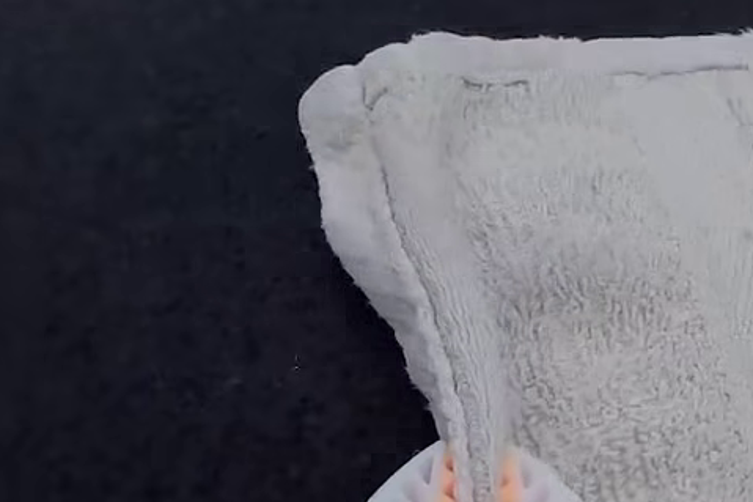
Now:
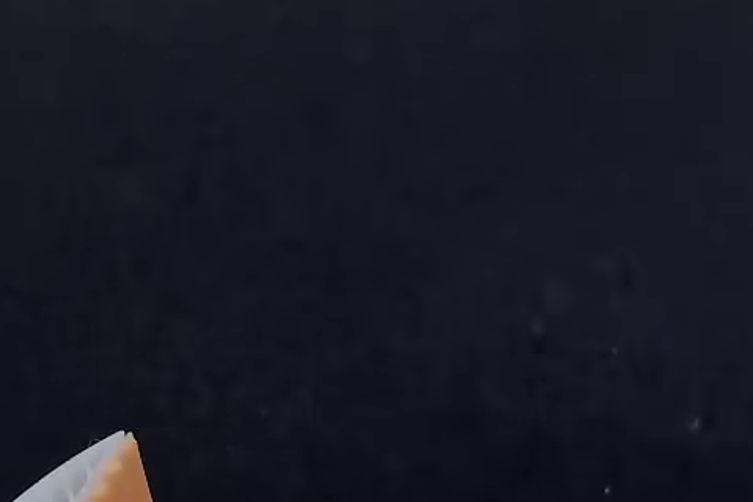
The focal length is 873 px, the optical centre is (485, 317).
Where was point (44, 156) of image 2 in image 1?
out of view
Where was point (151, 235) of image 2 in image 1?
out of view
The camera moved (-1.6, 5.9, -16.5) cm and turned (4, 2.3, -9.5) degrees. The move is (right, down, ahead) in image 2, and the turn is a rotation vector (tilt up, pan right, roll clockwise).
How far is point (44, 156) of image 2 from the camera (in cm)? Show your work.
Match in image 1: out of view, so can't triangulate
Depth ≈ 27.5 cm
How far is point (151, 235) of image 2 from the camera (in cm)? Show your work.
Match in image 1: out of view, so can't triangulate
Depth ≈ 26.2 cm
